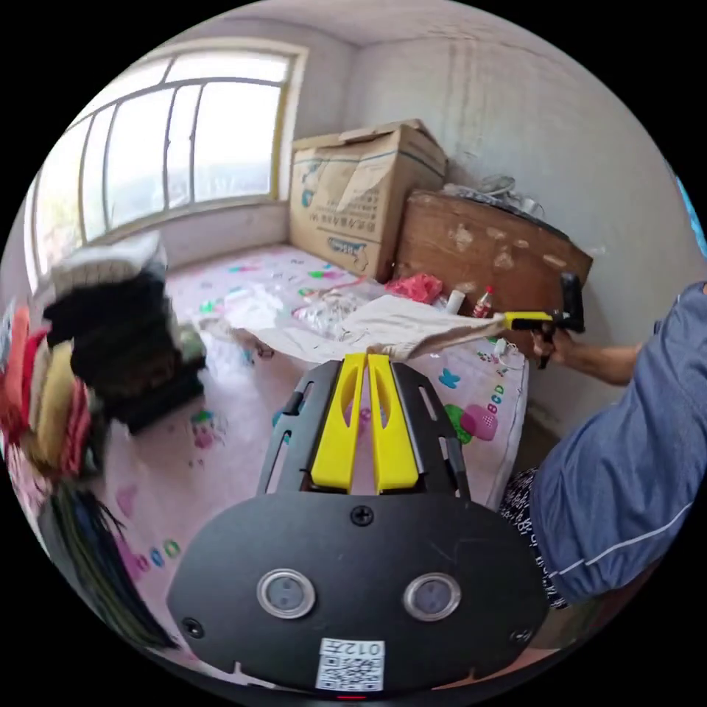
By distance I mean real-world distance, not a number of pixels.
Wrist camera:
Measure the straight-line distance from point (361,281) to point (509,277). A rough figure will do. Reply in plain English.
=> About 1.0 m.
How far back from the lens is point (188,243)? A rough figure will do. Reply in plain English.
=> It's roughly 1.3 m from the lens.
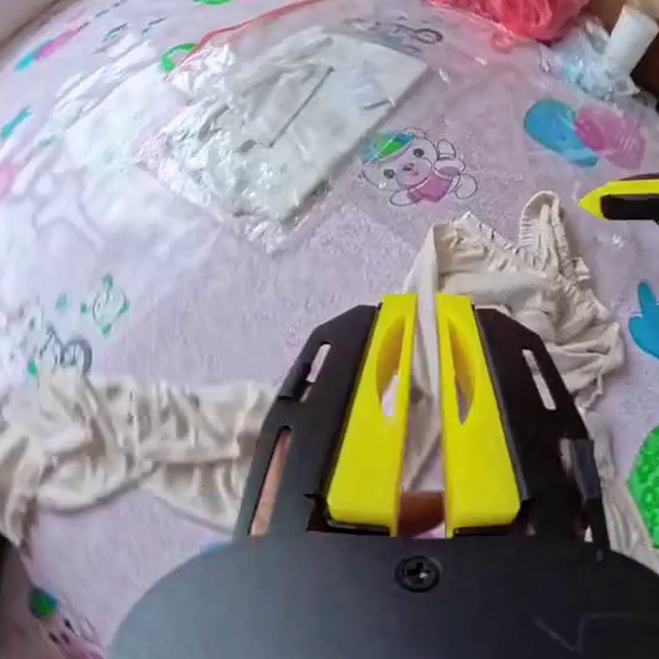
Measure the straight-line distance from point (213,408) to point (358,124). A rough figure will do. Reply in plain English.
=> About 0.4 m.
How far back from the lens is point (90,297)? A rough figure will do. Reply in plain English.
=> It's roughly 0.4 m from the lens.
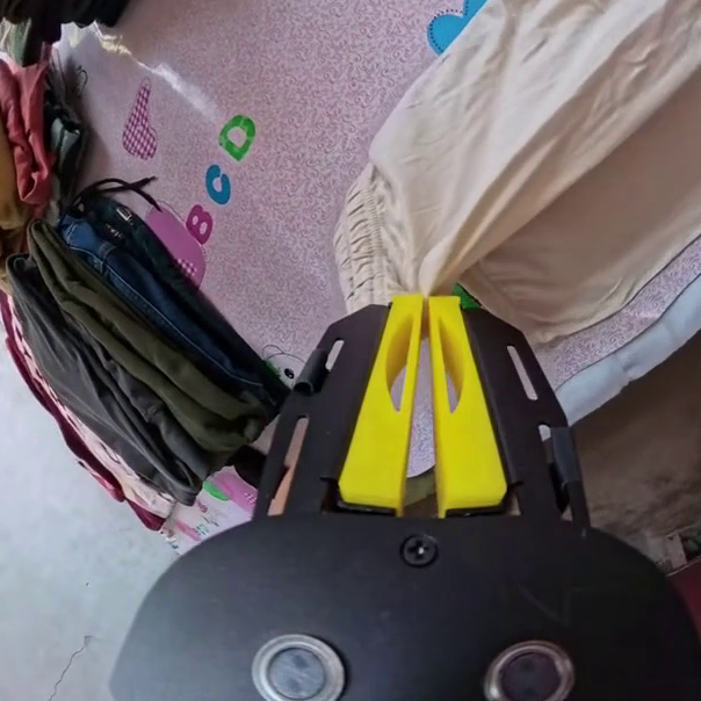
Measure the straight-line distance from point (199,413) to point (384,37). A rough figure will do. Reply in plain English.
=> About 0.4 m.
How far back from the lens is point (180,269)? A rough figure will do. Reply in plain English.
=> It's roughly 0.5 m from the lens.
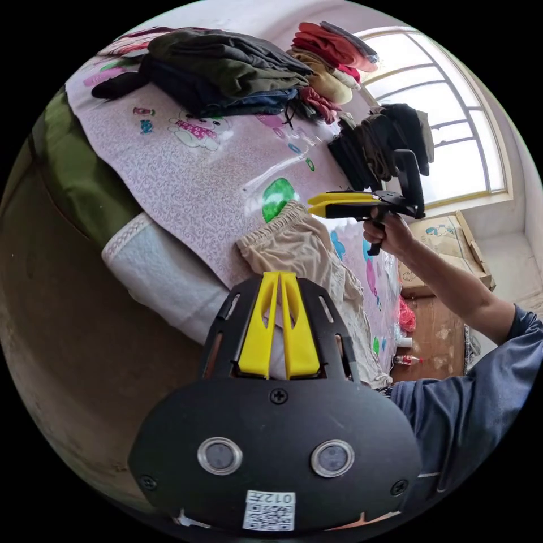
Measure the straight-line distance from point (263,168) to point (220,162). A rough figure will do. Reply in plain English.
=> About 0.1 m.
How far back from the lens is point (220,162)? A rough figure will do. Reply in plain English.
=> It's roughly 0.2 m from the lens.
